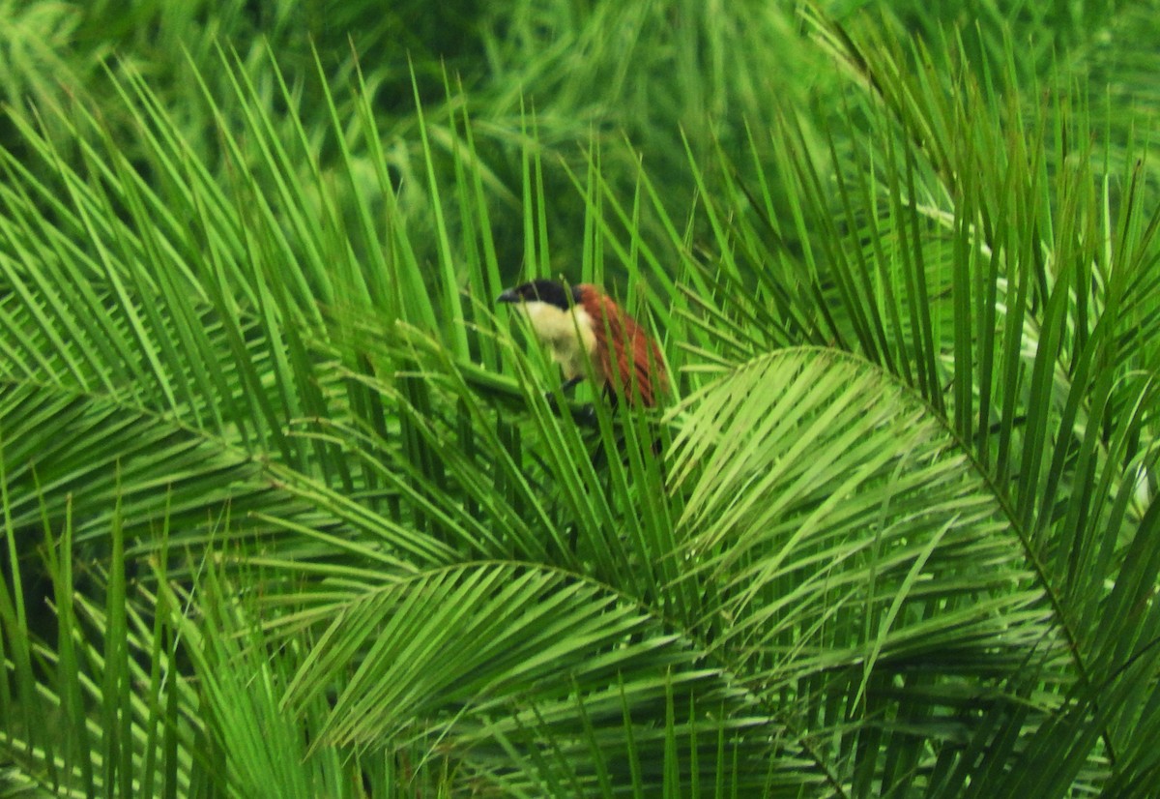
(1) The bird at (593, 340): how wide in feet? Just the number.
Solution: 0.3
